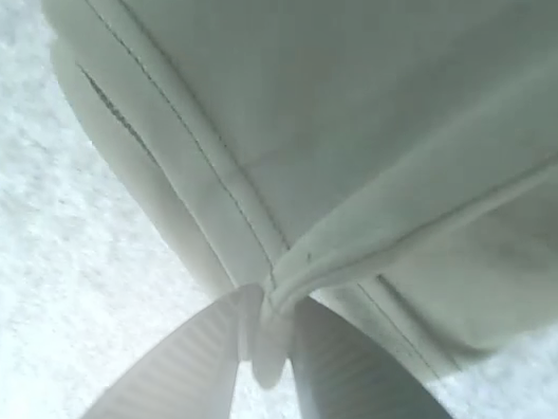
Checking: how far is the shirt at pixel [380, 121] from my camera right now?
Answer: 13.7 cm
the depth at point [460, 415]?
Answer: 16.8 cm
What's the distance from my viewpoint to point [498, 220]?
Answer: 13.2 cm
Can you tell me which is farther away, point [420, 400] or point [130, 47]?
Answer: Point [130, 47]
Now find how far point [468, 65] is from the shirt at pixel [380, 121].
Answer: 2.7 cm
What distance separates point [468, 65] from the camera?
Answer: 12.9 cm
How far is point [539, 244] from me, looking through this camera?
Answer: 13.2 cm
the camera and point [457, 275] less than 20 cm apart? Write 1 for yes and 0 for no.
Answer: 1
